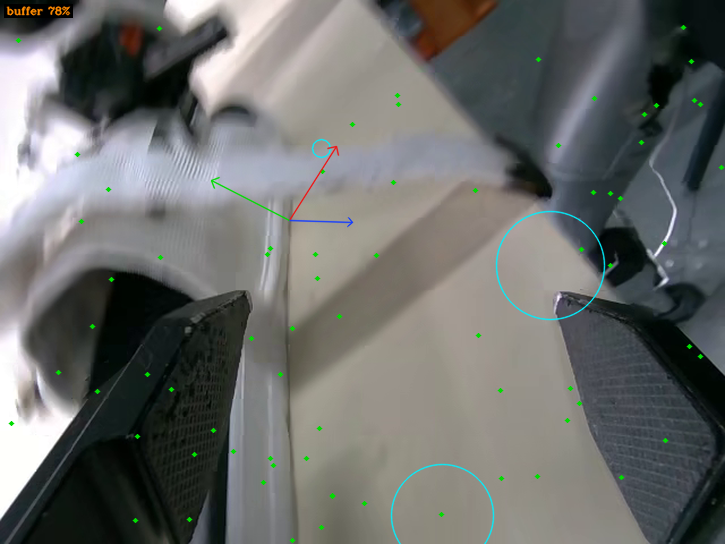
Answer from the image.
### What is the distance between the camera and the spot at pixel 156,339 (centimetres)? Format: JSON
{"estimate_cm": 6.8}

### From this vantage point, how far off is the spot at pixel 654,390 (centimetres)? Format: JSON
{"estimate_cm": 6.5}

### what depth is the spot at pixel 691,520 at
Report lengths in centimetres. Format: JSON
{"estimate_cm": 6.2}

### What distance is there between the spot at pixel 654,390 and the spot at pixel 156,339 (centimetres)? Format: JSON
{"estimate_cm": 7.5}

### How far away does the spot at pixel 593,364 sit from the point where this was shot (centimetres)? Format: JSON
{"estimate_cm": 8.5}

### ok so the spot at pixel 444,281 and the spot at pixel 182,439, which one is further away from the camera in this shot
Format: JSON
{"estimate": "spot at pixel 444,281"}

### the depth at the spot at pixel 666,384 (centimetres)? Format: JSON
{"estimate_cm": 6.3}

